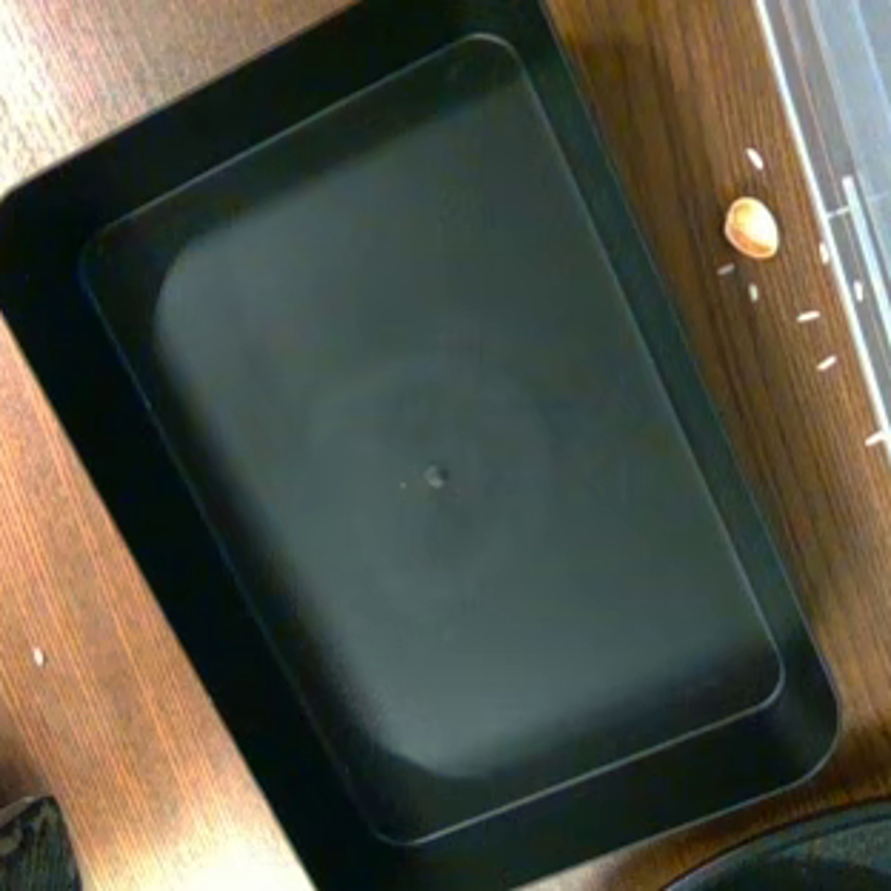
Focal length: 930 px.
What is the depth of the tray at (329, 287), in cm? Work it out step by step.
Actual size ≈ 27.4 cm
Opposite edges: (233, 71), (572, 861)
Apparent size = √((572 − 233)² + (861 − 71)²) = 860 px
Depth = focal length × actual size ÷ apparent size = 930 × 27.4 ÷ 860 = 29.6 cm
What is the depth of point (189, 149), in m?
0.292
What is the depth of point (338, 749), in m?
0.348
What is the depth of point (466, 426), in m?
0.321
